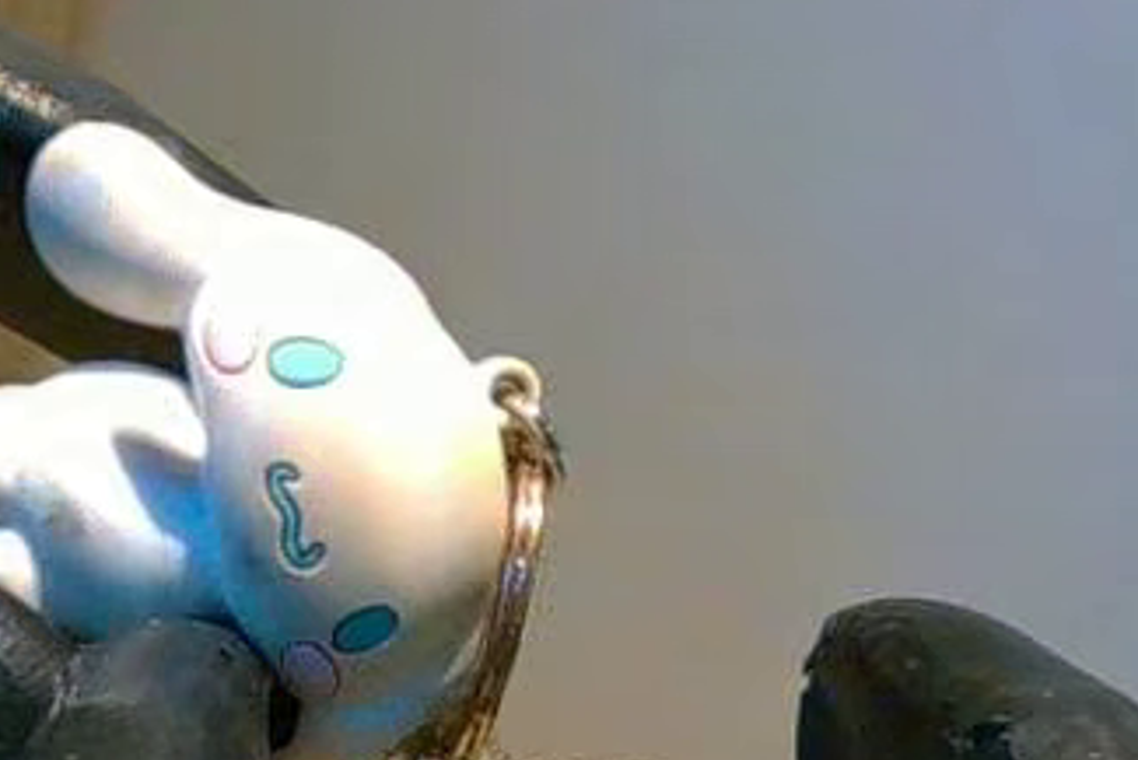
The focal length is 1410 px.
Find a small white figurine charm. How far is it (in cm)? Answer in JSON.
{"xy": [309, 495], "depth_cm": 9.7}
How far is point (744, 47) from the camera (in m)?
0.487
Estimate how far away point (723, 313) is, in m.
0.511
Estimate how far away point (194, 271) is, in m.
0.107
